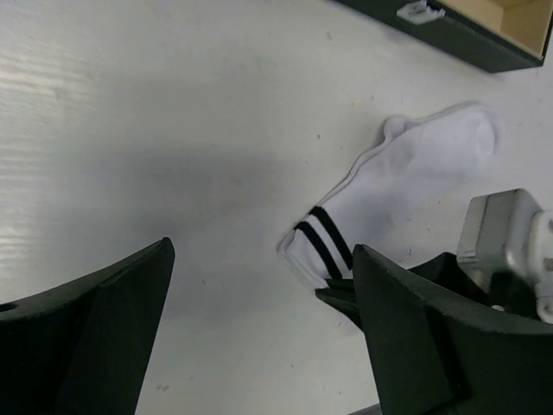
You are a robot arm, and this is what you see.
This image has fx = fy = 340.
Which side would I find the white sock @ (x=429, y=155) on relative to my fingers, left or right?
right
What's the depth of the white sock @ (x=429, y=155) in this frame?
33.8 centimetres
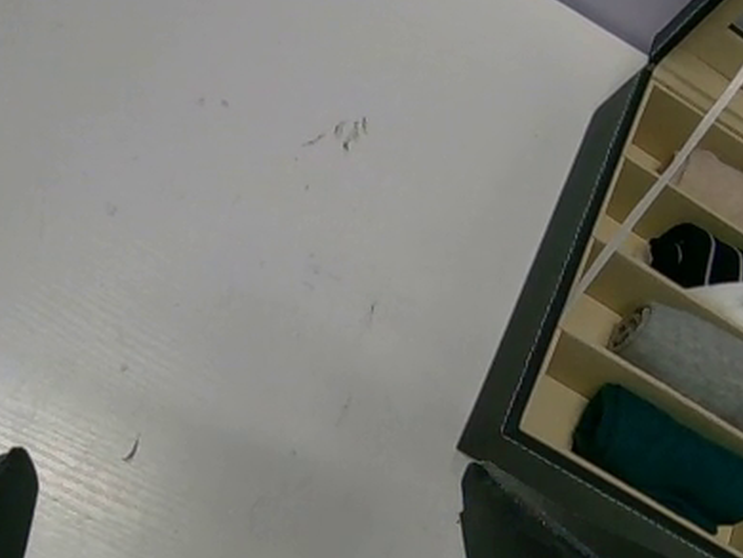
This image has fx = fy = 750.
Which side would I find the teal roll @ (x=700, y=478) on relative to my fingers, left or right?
right
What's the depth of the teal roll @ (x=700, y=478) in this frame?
36.9 centimetres
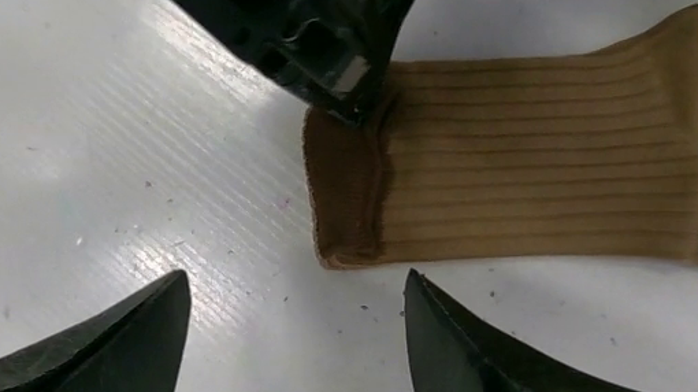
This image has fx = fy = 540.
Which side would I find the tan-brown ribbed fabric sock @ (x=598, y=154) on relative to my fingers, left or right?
right
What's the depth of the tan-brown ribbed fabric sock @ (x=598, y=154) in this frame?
20.0 centimetres
